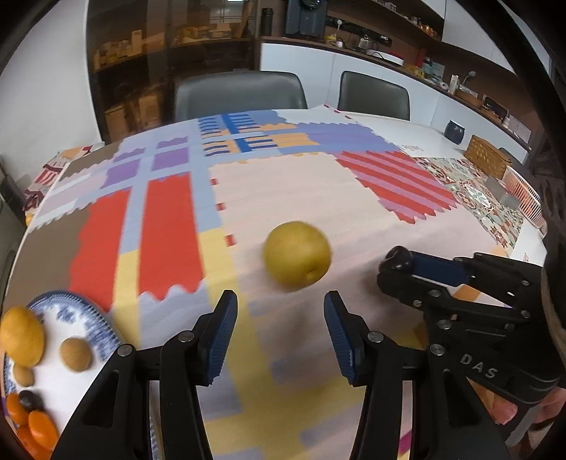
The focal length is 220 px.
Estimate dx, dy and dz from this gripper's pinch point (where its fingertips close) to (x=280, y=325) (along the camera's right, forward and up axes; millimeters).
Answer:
(0, 10, -23)

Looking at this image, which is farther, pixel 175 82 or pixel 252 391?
pixel 175 82

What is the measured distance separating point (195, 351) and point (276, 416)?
2.98 inches

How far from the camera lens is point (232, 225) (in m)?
0.200

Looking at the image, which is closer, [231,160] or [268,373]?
[268,373]

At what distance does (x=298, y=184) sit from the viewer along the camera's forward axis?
25.3 centimetres

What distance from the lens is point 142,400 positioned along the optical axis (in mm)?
49

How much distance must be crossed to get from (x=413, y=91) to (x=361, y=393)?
68.20 inches

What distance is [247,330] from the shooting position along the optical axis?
137 millimetres

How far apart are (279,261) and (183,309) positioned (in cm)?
7.9

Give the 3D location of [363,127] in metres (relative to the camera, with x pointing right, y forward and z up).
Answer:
(0.197, 0.442, 0.269)

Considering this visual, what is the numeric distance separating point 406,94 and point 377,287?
97.8 centimetres

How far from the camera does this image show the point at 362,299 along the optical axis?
158 mm

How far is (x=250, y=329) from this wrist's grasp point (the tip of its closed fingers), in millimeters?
33

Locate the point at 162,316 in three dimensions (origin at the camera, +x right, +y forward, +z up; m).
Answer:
(-0.086, 0.135, -0.055)

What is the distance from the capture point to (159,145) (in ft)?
1.052

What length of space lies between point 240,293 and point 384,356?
113 mm

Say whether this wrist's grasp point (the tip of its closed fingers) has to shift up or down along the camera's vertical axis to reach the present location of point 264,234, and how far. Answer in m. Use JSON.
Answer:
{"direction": "up", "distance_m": 0.040}

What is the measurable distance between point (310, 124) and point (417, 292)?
0.417 metres

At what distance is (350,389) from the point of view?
0.112 m

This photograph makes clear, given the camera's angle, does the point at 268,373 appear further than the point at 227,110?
No

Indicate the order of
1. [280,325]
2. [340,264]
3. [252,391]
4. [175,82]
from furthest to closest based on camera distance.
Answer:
[175,82] → [340,264] → [280,325] → [252,391]

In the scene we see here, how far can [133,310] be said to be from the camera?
13.4 cm

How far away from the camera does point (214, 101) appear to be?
0.441 metres

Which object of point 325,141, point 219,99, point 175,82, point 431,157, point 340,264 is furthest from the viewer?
point 175,82

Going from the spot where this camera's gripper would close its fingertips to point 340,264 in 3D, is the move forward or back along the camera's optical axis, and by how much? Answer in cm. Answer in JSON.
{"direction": "forward", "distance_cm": 4.9}

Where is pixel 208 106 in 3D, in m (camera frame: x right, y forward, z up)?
(-0.177, 0.440, 0.331)
